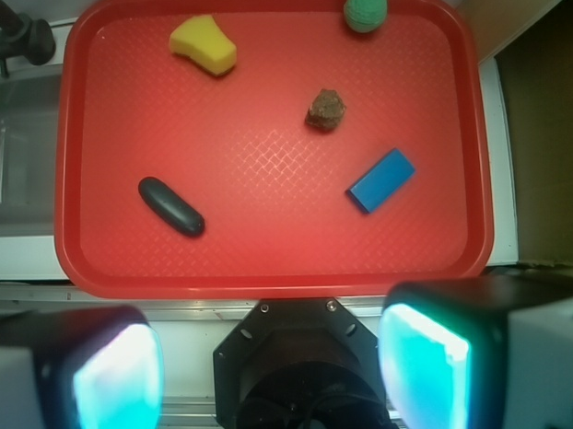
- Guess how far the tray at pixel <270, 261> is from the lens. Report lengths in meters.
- roughly 0.279 m
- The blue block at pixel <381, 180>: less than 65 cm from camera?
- yes
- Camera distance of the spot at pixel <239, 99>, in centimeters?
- roughly 28.8 cm
